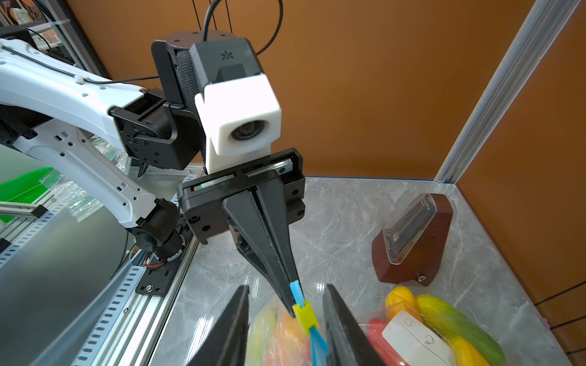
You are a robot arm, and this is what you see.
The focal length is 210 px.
What is the vertical displacement of the yellow mango at pixel column 399, row 300 from the gripper axis in the tool frame?
Options: 25.4 cm up | 25.4 cm down

25.4 cm down

how much to nudge the hand left or right for the yellow mango at pixel column 399, row 300
Options: 19.8 cm right | 19.8 cm left

19.8 cm right

Robot self-check: advance 30 cm in gripper direction; still short of the yellow mango at pixel column 399, row 300?
Options: Yes | No

No

